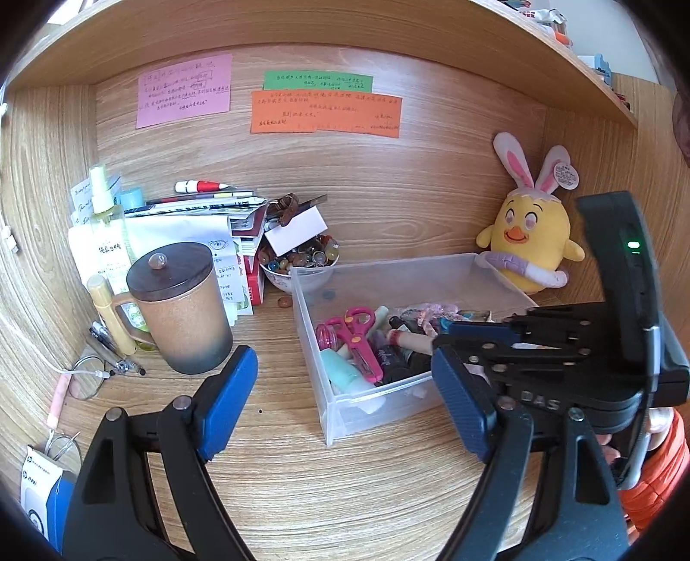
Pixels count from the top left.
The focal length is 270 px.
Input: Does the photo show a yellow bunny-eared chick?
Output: Yes.
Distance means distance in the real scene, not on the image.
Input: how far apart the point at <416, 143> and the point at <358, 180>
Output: 4.3 inches.
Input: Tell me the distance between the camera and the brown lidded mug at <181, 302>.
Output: 7.4 inches.
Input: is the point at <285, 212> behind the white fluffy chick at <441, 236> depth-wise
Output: Not found.
